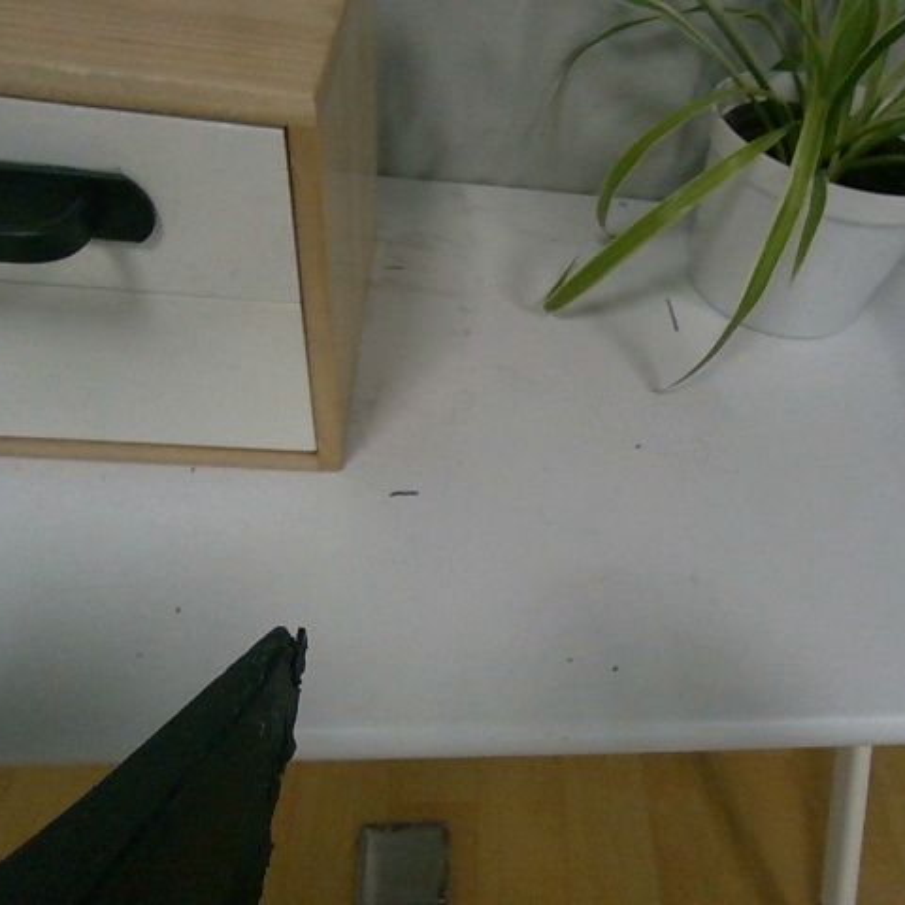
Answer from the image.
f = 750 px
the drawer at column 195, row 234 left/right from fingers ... Left: 5.6 inches
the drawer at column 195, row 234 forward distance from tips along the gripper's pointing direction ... 9.5 inches
